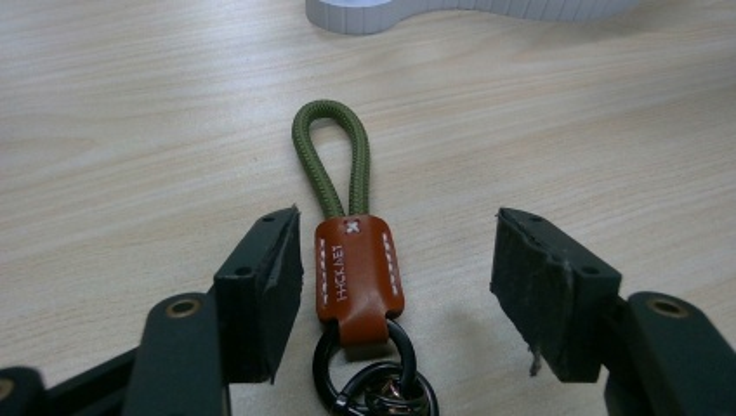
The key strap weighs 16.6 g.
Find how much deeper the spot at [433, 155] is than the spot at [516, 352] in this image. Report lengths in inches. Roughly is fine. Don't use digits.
Two inches
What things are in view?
A key strap with a green cord, brown leather and black rings, a light grey ridged object, a wooden-looking surface and the black gripper jaws are in view.
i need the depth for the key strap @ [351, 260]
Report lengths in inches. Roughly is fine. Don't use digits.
Four inches
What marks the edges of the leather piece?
Lines of white stitching run along its sides.
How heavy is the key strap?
The key strap weighs 16.6 g.
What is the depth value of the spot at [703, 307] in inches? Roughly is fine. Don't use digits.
Five inches
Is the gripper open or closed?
The gripper is open.
